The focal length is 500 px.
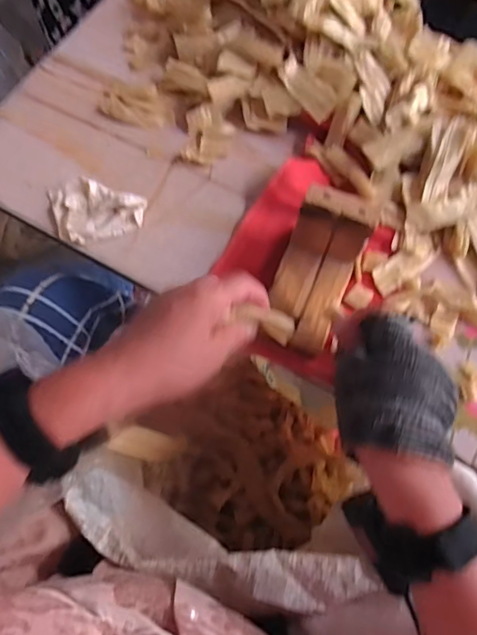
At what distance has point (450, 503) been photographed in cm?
31.5

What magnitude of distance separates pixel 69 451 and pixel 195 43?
42.0cm

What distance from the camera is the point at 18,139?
491mm

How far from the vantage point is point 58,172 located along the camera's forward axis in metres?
0.47

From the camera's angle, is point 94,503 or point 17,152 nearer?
point 94,503

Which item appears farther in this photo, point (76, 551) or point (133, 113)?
point (133, 113)

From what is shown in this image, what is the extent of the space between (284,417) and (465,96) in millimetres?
428

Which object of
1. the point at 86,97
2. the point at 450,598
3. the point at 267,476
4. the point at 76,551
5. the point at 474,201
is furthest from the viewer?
the point at 267,476

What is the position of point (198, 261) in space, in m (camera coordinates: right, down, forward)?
(-0.036, -0.051, 0.453)

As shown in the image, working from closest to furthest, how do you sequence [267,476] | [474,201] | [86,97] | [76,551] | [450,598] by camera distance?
[450,598] → [76,551] → [474,201] → [86,97] → [267,476]

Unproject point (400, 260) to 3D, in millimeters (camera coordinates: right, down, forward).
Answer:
(145, -51, 449)

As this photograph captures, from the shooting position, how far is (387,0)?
1.776ft

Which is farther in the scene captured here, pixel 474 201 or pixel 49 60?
pixel 49 60

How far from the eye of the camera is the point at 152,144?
491 mm

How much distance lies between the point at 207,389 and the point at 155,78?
354 millimetres

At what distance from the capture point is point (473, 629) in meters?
0.28

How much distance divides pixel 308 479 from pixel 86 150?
0.44 m

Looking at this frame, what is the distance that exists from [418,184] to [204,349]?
264 millimetres

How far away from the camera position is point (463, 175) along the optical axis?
1.510ft

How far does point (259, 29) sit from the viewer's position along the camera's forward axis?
0.51 meters

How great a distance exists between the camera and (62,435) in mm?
297

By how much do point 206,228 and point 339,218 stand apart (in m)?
0.13

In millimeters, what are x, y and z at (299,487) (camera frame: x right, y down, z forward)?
(73, 203, 599)
